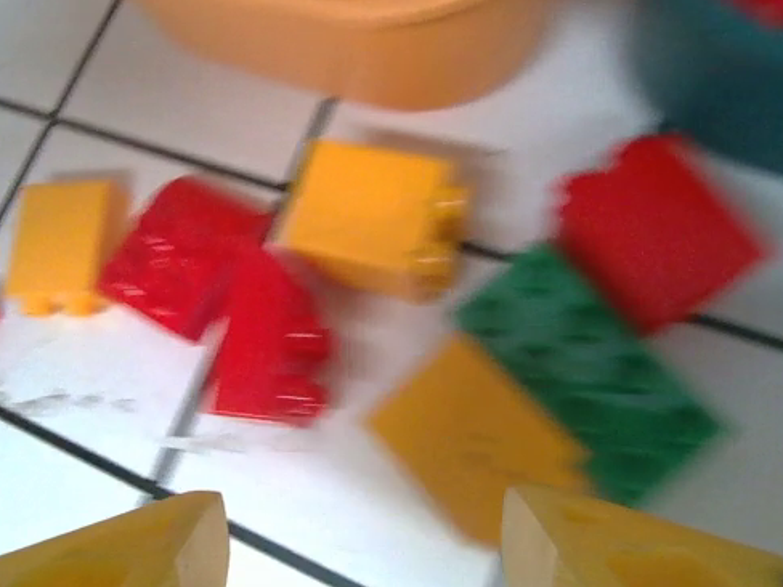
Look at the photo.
### Turned upside down, would this picture show the smooth red plastic brick @ (645, 226) on the gripper's right?
no

### Suppose the small green brick @ (538, 318) stays put and the gripper edges left from the camera's view. Does the gap between them shrink?
no

